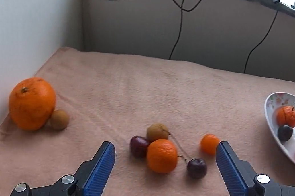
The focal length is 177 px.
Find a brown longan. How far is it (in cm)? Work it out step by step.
Pixel: (158, 133)
Edge pixels: (146, 135), (168, 129)
Apparent span = sqrt((168 - 146)^2 + (135 - 129)^2) = 23 px
Actual span ≈ 2.6 cm
Distance from the camera = focal length * actual span / apparent span = 177 * 2.6 / 23 = 20.0 cm
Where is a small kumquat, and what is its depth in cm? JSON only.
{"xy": [210, 144], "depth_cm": 20.0}
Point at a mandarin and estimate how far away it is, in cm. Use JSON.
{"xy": [162, 156], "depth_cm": 16.6}
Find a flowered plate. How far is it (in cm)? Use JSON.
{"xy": [272, 105], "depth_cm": 26.6}
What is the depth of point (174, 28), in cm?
44.0
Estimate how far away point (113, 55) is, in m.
0.340
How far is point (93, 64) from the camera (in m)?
0.307
